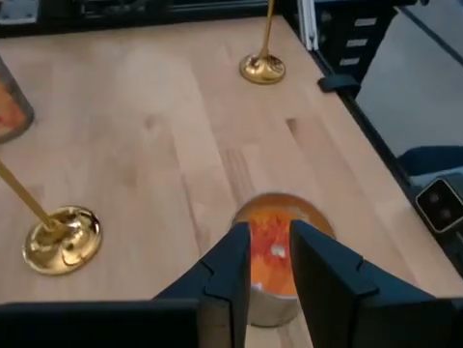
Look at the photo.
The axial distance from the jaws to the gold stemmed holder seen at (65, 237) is 5.4 in.
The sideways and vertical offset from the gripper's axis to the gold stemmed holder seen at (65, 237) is 6.3 in left and 3.4 in down.
